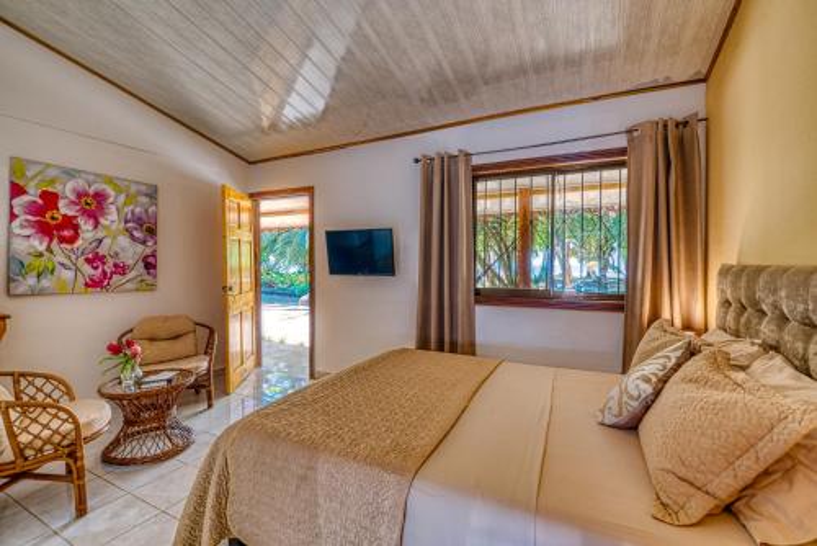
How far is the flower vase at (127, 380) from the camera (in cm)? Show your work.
Edge pixels: (127, 365), (127, 392)
Actual size ≈ 17.7 cm
Size in the image = 392 - 365 = 27 px
Focal length ≈ 360 px
Distance from the camera = focal length · actual size / size in the image = 360 · 17.7 / 27 = 236.0 cm
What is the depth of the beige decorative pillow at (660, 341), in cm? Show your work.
Edge pixels: (629, 366), (693, 333)
Actual size ≈ 34.7 cm
Size in the image = √((693 - 629)² + (366 - 333)²) = 72 px
Distance from the camera = focal length · actual size / size in the image = 360 · 34.7 / 72 = 173.5 cm
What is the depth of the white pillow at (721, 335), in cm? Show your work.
Edge pixels: (700, 338), (738, 338)
Actual size ≈ 18.1 cm
Size in the image = 738 - 700 = 38 px
Distance from the camera = focal length · actual size / size in the image = 360 · 18.1 / 38 = 171.5 cm
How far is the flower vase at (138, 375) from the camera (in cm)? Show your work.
Edge pixels: (138, 361), (135, 387)
Actual size ≈ 17.4 cm
Size in the image = √((138 - 135)² + (387 - 361)²) = 26 px
Distance from the camera = focal length · actual size / size in the image = 360 · 17.4 / 26 = 240.9 cm
